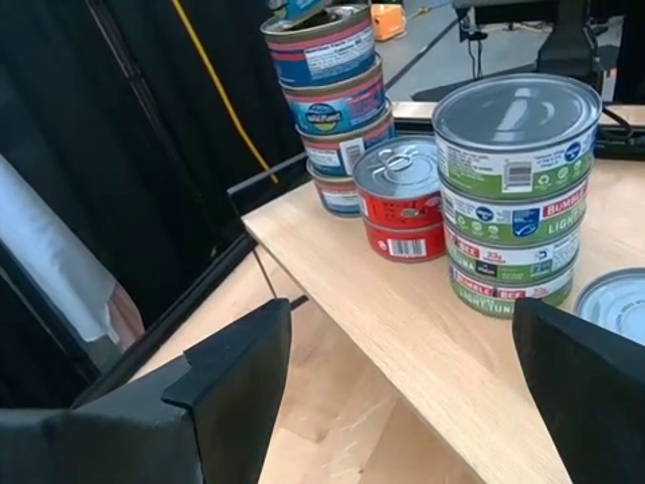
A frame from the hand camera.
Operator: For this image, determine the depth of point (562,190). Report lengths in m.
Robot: roughly 0.213 m
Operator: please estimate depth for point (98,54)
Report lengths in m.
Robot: roughly 1.544 m
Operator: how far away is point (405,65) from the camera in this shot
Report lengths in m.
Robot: roughly 3.590 m
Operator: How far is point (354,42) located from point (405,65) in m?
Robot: roughly 3.590 m
